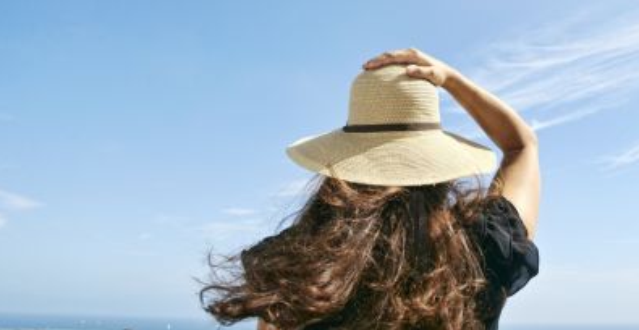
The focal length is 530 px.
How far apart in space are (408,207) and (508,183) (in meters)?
0.32

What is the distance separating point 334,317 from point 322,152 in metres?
0.37

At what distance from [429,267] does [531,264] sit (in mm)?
231

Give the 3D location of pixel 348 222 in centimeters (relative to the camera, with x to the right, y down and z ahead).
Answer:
(6, 11, 102)

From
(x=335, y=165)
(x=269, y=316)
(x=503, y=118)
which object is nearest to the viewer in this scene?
(x=269, y=316)

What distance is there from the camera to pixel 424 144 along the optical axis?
1141 mm

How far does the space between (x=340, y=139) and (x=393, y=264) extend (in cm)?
34

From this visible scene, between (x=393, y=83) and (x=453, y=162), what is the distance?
0.22 metres

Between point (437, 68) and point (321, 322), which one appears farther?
point (437, 68)

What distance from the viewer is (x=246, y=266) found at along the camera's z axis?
104cm

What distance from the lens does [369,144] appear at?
115 centimetres

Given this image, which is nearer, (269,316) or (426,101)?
(269,316)

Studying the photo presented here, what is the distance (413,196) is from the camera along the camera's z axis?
1.07 metres

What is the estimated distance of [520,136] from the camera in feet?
4.55

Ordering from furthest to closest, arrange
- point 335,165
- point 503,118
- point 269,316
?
point 503,118
point 335,165
point 269,316

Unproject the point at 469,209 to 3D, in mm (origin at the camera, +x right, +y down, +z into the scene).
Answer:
(309, 92, 1063)

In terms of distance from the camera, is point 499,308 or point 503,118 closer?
point 499,308

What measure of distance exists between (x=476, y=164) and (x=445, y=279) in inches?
11.8

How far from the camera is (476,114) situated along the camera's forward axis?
1.46 metres

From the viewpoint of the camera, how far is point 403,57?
127 centimetres

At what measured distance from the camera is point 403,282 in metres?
1.00

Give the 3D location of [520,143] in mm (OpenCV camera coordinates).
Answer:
(544, -58, 1384)

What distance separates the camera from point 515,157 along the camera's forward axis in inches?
52.8
